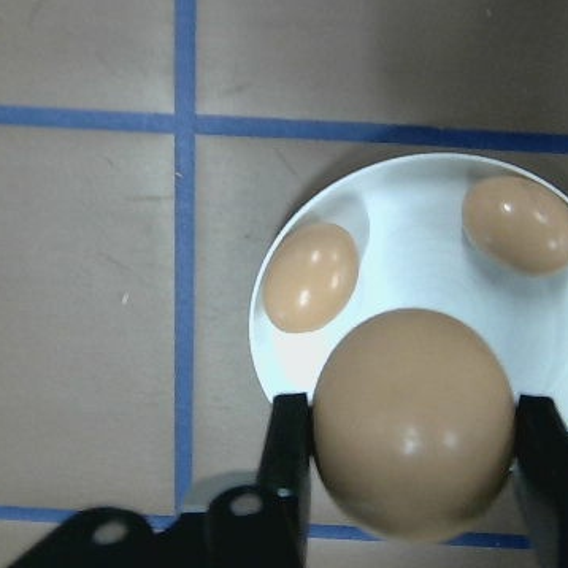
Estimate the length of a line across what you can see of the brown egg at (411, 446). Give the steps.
Real size ≈ 4.5 cm
Opposite edges: (406, 538), (420, 310)
Apparent size = √((420 - 406)² + (538 - 310)²) = 228 px
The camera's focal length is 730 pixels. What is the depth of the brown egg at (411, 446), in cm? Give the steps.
Depth = focal length · real size / apparent size = 730 · 4.5 / 228 = 14.4 cm
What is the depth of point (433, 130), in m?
0.33
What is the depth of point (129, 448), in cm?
37.9
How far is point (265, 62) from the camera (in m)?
0.32
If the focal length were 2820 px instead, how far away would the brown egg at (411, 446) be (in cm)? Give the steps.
Depth = focal length · real size / apparent size = 2820 · 4.5 / 228 = 55.7 cm
